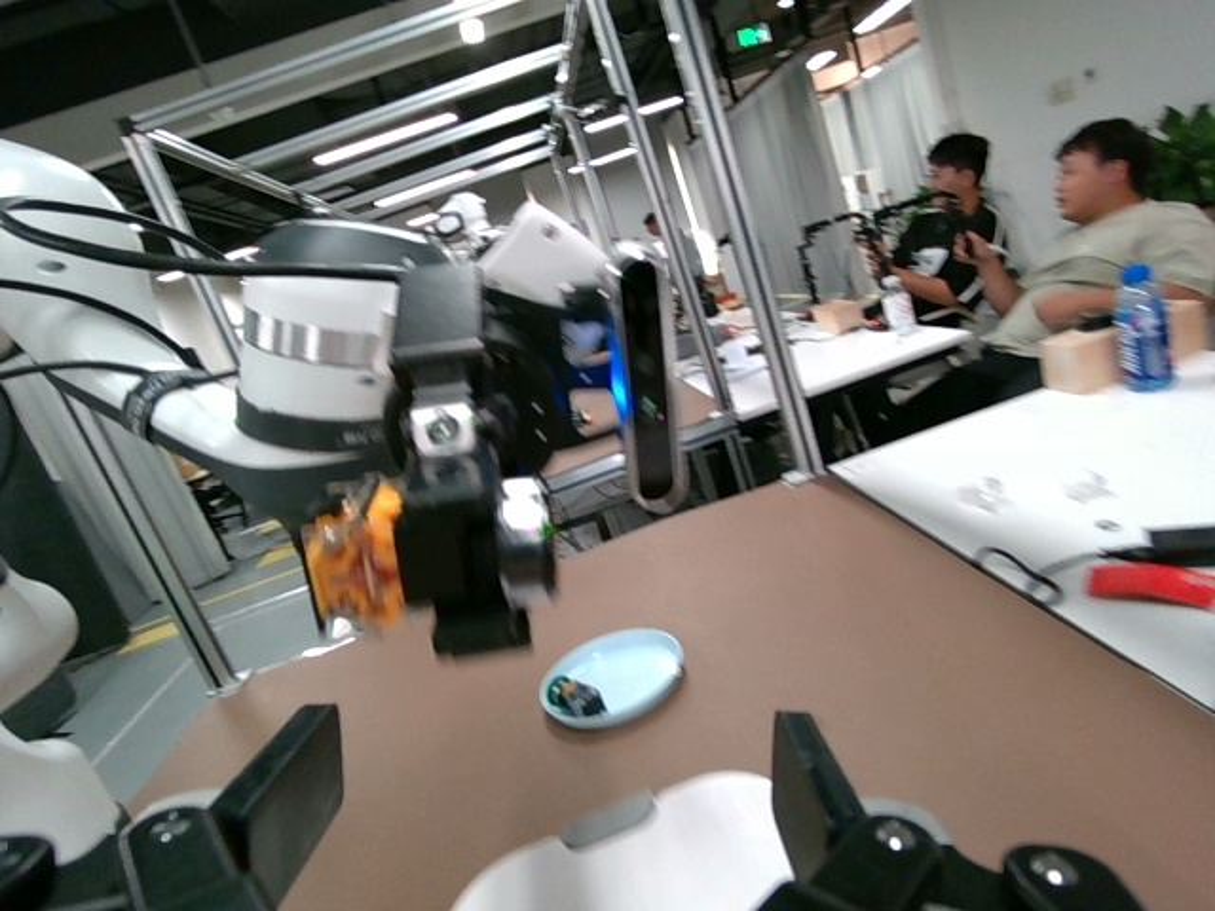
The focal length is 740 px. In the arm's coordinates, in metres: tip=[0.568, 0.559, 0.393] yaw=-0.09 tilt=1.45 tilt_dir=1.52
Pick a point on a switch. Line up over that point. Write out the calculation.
Switch: at (361, 555)
Going straight down, the gripper lands: below the picture
Gap right in the picture ≈ -0.070 m
Gap up in the picture ≈ 0.099 m
Picture right, in the arm's axes = (cos(yaw), sin(yaw)) = (cos(-0.09), sin(-0.09)) = (0.996, -0.090)
Picture up, in the arm's axes = (-sin(yaw), cos(yaw)) = (0.090, 0.996)
Move = gap right × picture right + gap up × picture up = -0.070 × (0.996, -0.090) + 0.099 × (0.090, 0.996) = (-0.061, 0.105) m
New position = tip + move = (0.568, 0.559) + (-0.061, 0.105) = (0.507, 0.664) m
Length of the move = √((-0.061)² + 0.105²) = 0.121 m
Already lined up (within 0.02 m)? 0.121 ≥ 0.02, so no
